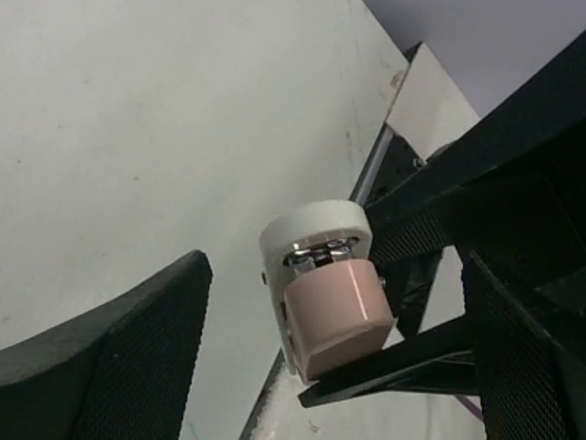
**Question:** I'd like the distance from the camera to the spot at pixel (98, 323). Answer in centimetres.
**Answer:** 11 centimetres, roughly.

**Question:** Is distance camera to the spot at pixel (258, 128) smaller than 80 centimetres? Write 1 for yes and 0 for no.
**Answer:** 1

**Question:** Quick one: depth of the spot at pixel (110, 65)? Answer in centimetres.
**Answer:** 38 centimetres.

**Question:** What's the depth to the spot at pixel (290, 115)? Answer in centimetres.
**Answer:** Depth: 50 centimetres.

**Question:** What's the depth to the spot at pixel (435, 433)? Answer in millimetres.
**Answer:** Close to 475 millimetres.

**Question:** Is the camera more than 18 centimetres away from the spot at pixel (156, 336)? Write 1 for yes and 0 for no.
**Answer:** 0

